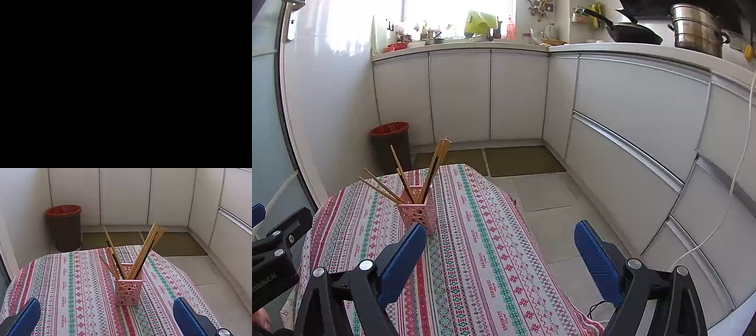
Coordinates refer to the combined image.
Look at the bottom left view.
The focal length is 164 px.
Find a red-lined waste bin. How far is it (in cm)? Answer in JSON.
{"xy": [64, 228], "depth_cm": 108.2}
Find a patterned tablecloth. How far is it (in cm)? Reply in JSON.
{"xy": [81, 333], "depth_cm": 37.7}
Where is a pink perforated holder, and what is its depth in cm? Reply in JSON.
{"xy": [129, 291], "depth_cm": 42.7}
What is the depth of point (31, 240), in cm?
88.1
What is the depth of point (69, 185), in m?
1.176
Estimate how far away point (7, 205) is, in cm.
59.8
